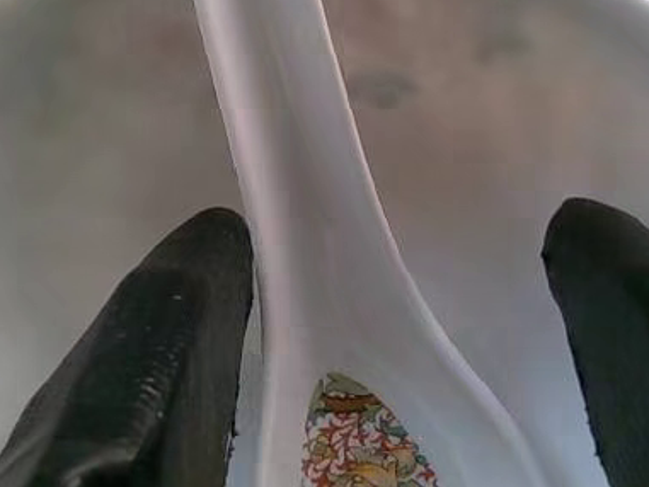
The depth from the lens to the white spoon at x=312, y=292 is 109 mm.
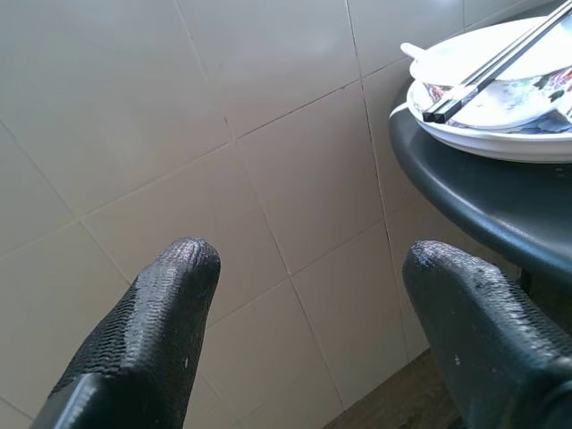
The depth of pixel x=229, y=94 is 418 mm.
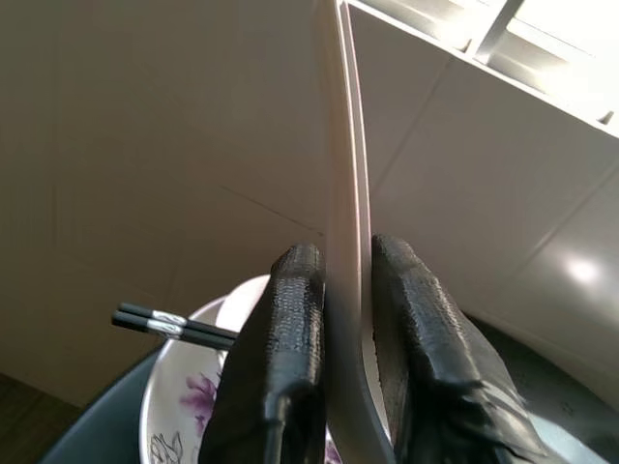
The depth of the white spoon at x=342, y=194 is 88 mm.
